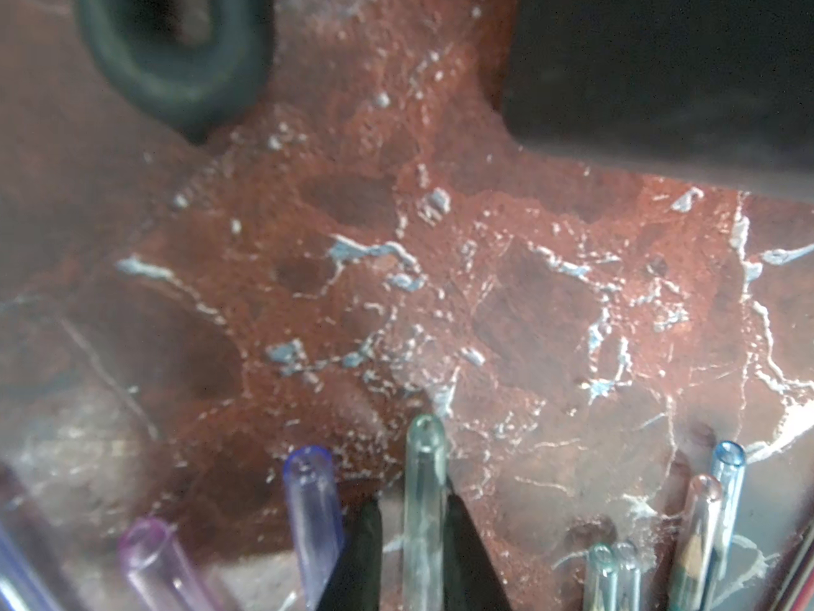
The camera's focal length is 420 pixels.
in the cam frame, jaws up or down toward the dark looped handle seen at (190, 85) Looks like up.
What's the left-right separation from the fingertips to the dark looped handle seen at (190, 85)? Best guess: 27 mm to the left.
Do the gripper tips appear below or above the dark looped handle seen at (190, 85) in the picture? In the picture, the gripper tips are below the dark looped handle seen at (190, 85).
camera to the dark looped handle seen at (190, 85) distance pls Around 51 mm.
